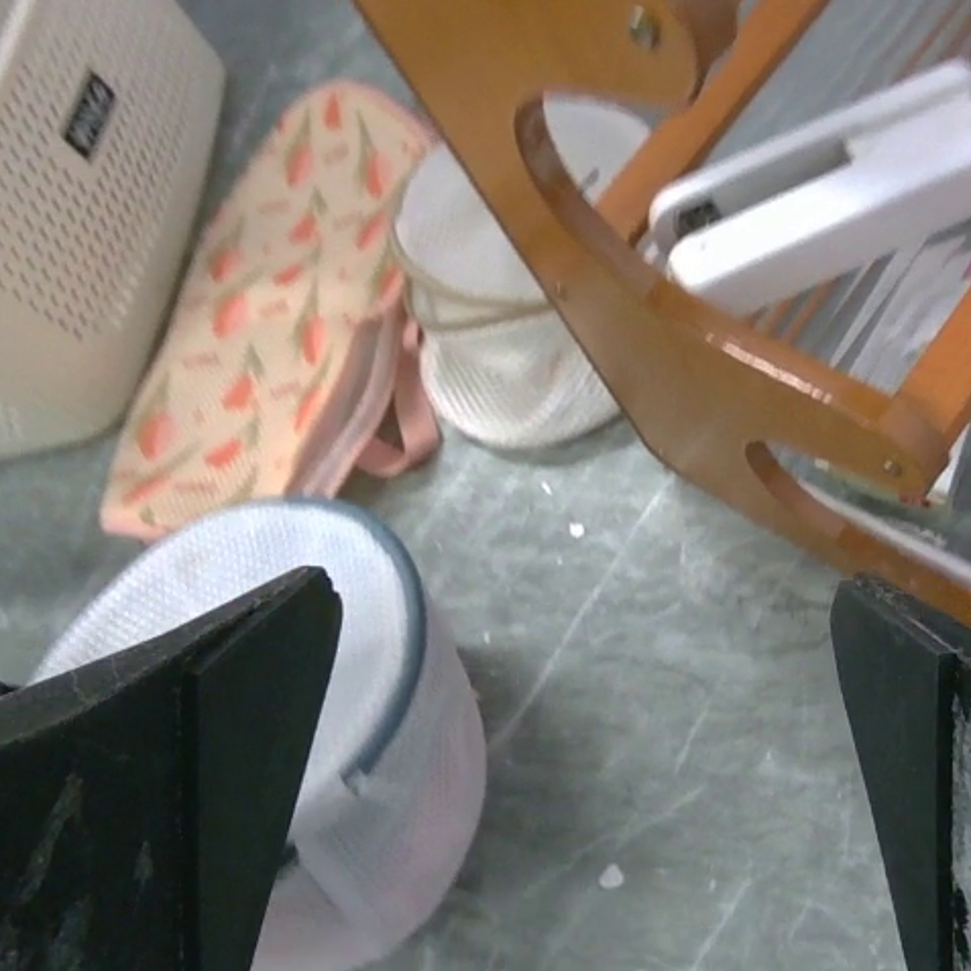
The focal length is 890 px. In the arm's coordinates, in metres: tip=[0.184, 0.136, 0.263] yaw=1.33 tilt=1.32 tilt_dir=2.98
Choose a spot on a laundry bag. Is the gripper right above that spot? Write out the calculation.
Laundry bag: at (286, 367)
Where the gripper would land: (798, 775)
Gap right in the image ≈ -0.273 m
Gap up in the image ≈ 0.235 m
Image right, in the arm's axes = (cos(yaw), sin(yaw)) = (cos(1.33), sin(1.33)) = (0.238, 0.971)
Image up, in the arm's axes = (-sin(yaw), cos(yaw)) = (-0.971, 0.238)
Move = gap right × image right + gap up × image up = -0.273 × (0.238, 0.971) + 0.235 × (-0.971, 0.238) = (-0.293, -0.209) m
Goal = tip + move = (0.184, 0.136) + (-0.293, -0.209) = (-0.109, -0.073) m
Length of the move = √((-0.293)² + (-0.209)²) = 0.360 m
Lined up (within 0.02 m)? 0.360 ≥ 0.02, so no
